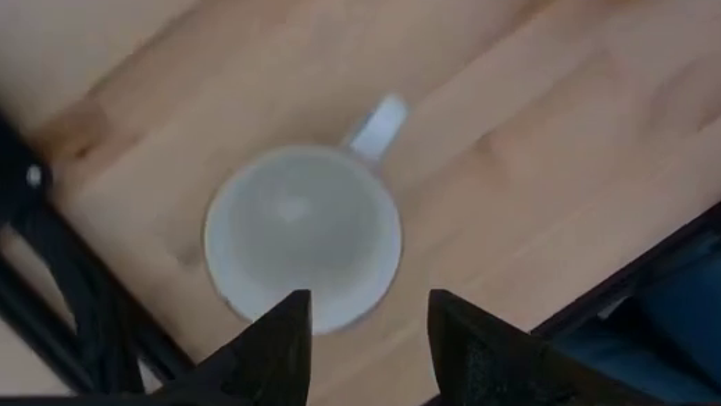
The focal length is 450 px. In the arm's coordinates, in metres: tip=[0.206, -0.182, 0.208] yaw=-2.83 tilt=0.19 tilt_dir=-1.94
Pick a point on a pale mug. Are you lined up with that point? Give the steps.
Pale mug: at (303, 235)
Spot straight below the gripper: (330, 232)
Gap right in the picture ≈ -0.012 m
Gap up in the picture ≈ -0.001 m
Picture right, in the arm's axes = (cos(yaw), sin(yaw)) = (cos(-2.83), sin(-2.83)) = (-0.952, -0.307)
Picture up, in the arm's axes = (-sin(yaw), cos(yaw)) = (0.307, -0.952)
Move = gap right × picture right + gap up × picture up = -0.012 × (-0.952, -0.307) + (-0.001) × (0.307, -0.952) = (0.011, 0.005) m
New position = tip + move = (0.206, -0.182) + (0.011, 0.005) = (0.217, -0.177) m
Length of the move = √(0.011² + 0.005²) = 0.012 m
Lined up (within 0.02 m)? 0.012 < 0.02, so yes
